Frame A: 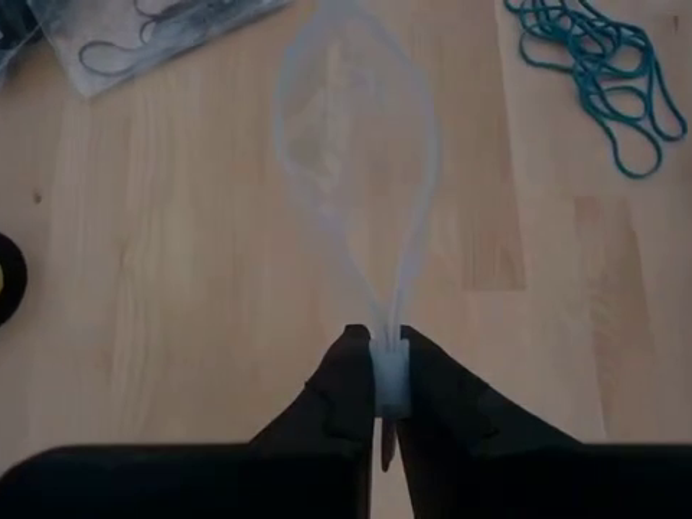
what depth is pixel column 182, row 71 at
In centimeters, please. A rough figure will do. 32 cm
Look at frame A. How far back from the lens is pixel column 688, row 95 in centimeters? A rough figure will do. 36 cm
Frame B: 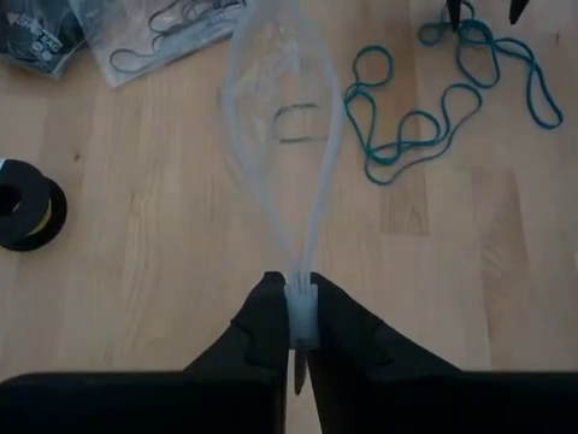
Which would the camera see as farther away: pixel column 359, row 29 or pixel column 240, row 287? pixel column 359, row 29
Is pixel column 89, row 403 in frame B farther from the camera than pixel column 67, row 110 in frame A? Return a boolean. false
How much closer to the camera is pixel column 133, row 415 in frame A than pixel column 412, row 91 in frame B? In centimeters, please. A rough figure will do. 12 cm
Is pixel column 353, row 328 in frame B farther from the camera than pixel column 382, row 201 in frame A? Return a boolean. false
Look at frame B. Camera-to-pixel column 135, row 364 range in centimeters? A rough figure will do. 29 cm
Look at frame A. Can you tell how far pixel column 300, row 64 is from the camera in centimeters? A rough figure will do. 33 cm
